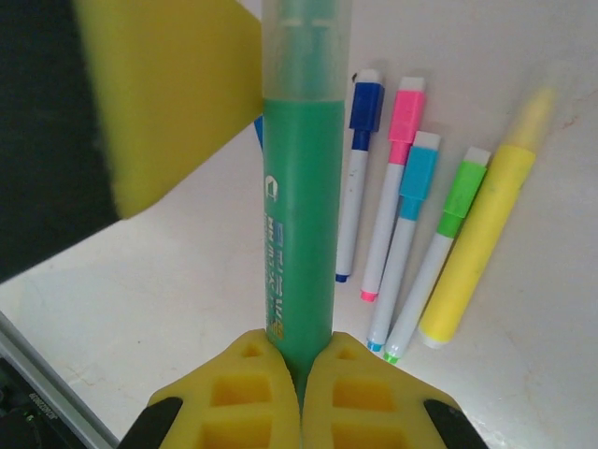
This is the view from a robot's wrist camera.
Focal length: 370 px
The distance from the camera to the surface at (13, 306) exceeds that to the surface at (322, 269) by 323 mm.
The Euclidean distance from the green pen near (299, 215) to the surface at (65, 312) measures 366 mm.
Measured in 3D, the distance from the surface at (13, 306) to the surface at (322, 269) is 459 mm.
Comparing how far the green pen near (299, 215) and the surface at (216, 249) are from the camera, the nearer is the green pen near (299, 215).
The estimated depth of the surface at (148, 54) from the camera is 44 mm.
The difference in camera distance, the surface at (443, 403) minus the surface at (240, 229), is -178 mm.
